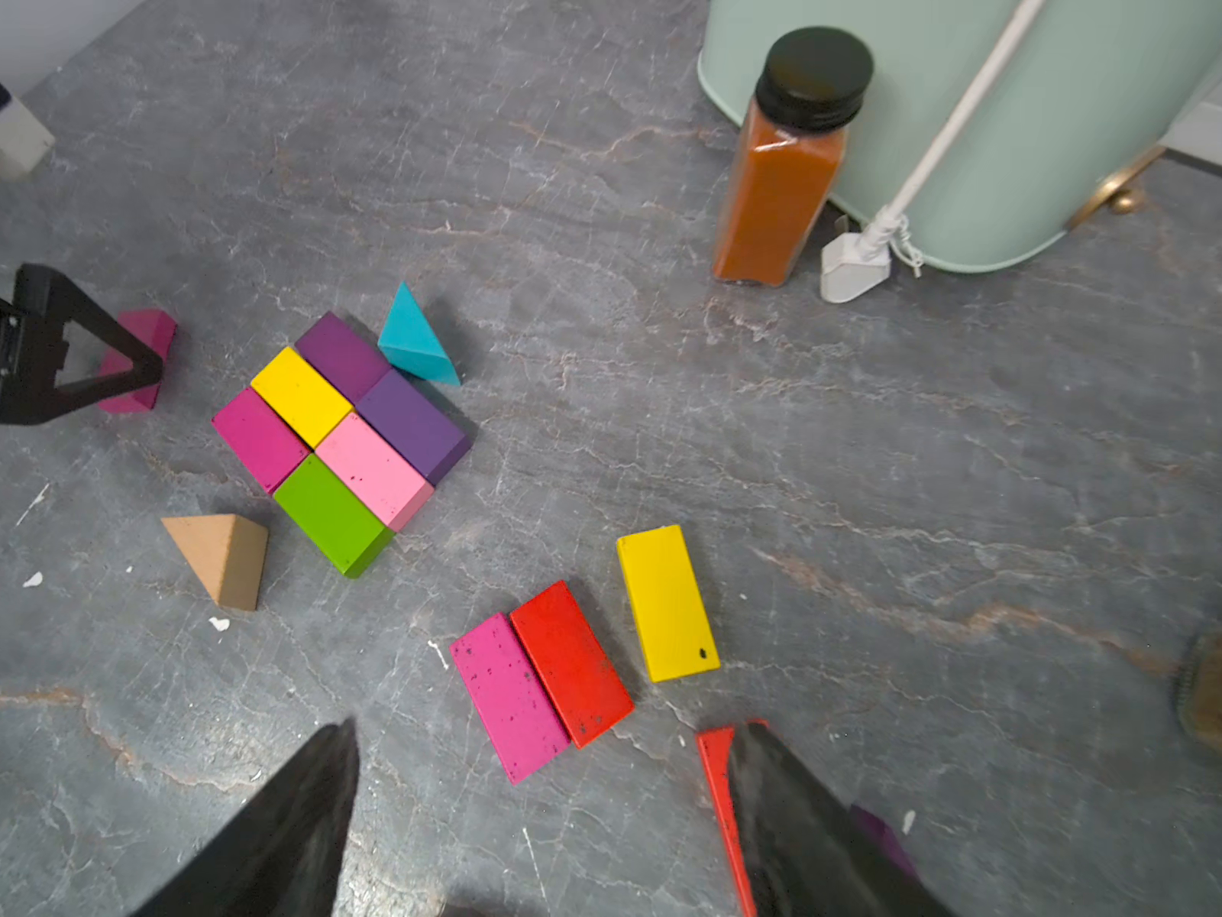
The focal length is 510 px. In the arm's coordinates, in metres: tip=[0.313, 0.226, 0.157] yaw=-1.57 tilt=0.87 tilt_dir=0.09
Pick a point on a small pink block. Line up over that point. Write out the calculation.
Small pink block: at (519, 717)
Where the gripper would land: (581, 719)
Gap right in the image ≈ -0.027 m
Gap up in the image ≈ 0.000 m
Image right, in the arm's axes = (cos(yaw), sin(yaw)) = (cos(-1.57), sin(-1.57)) = (0.001, -1.000)
Image up, in the arm's axes = (-sin(yaw), cos(yaw)) = (1.000, 0.001)
Move = gap right × image right + gap up × image up = -0.027 × (0.001, -1.000) + 0.000 × (1.000, 0.001) = (0.000, 0.027) m
Target = tip + move = (0.313, 0.226) + (0.000, 0.027) = (0.313, 0.253) m
Distance to move = √(0.000² + 0.027²) = 0.027 m
Lined up already (within 0.02 m)? 0.027 ≥ 0.02, so no
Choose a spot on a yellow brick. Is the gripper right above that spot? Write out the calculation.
Yellow brick: at (672, 622)
Where the gripper would land: (581, 719)
Gap right in the image ≈ 0.041 m
Gap up in the image ≈ 0.037 m
Image right, in the arm's axes = (cos(yaw), sin(yaw)) = (cos(-1.57), sin(-1.57)) = (0.001, -1.000)
Image up, in the arm's axes = (-sin(yaw), cos(yaw)) = (1.000, 0.001)
Move = gap right × image right + gap up × image up = 0.041 × (0.001, -1.000) + 0.037 × (1.000, 0.001) = (0.037, -0.041) m
Target = tip + move = (0.313, 0.226) + (0.037, -0.041) = (0.350, 0.185) m
Distance to move = √(0.037² + (-0.041)²) = 0.055 m
Lined up (within 0.02 m)? 0.055 ≥ 0.02, so no
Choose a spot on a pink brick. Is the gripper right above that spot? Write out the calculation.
Pink brick: at (249, 425)
Where the gripper would land: (581, 719)
Gap right in the image ≈ -0.180 m
Gap up in the image ≈ 0.135 m
Image right, in the arm's axes = (cos(yaw), sin(yaw)) = (cos(-1.57), sin(-1.57)) = (0.001, -1.000)
Image up, in the arm's axes = (-sin(yaw), cos(yaw)) = (1.000, 0.001)
Move = gap right × image right + gap up × image up = -0.180 × (0.001, -1.000) + 0.135 × (1.000, 0.001) = (0.135, 0.180) m
Target = tip + move = (0.313, 0.226) + (0.135, 0.180) = (0.448, 0.406) m
Distance to move = √(0.135² + 0.180²) = 0.225 m
Lined up (within 0.02 m)? 0.225 ≥ 0.02, so no
